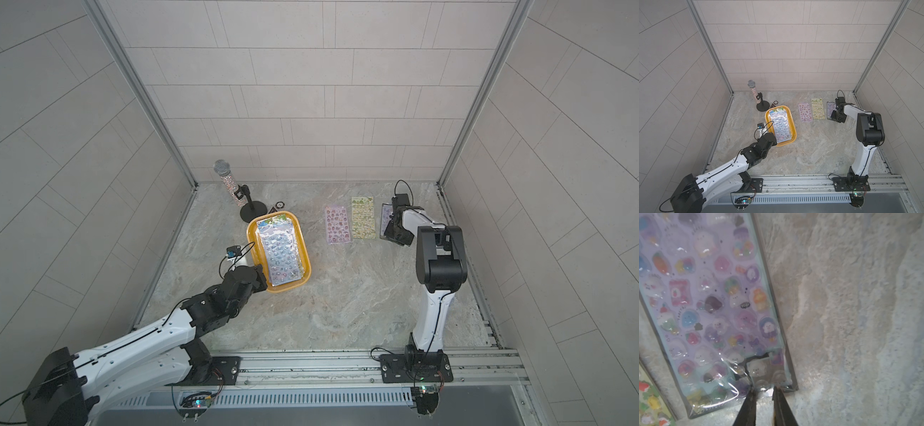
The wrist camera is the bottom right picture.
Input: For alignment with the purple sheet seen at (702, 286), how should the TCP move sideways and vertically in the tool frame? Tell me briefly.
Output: About 0.045 metres to the left and 0.073 metres up.
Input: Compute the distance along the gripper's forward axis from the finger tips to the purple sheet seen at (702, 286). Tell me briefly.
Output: Around 0.024 metres forward.
